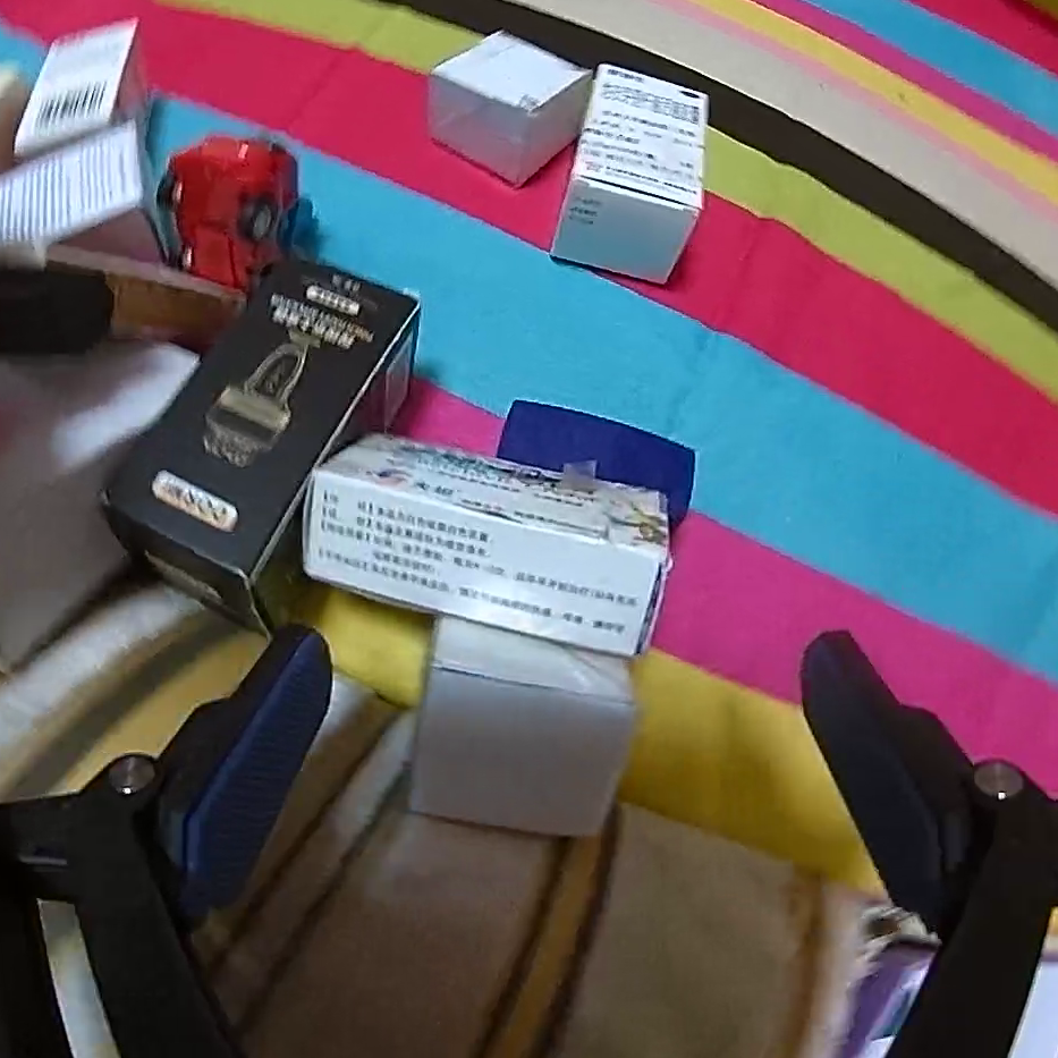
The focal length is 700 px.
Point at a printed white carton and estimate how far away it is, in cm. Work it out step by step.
Location: (490, 543)
Endpoints: (304, 499), (664, 581)
Apparent span = √((664 - 304)² + (581 - 499)²) = 369 px
True span ≈ 7.3 cm
Distance = focal length × true span / apparent span = 700 × 7.3 / 369 = 13.8 cm
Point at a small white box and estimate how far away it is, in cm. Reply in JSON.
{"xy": [524, 736], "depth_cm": 11.8}
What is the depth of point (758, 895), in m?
0.135
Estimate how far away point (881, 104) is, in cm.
33.5
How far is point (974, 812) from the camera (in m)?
0.063
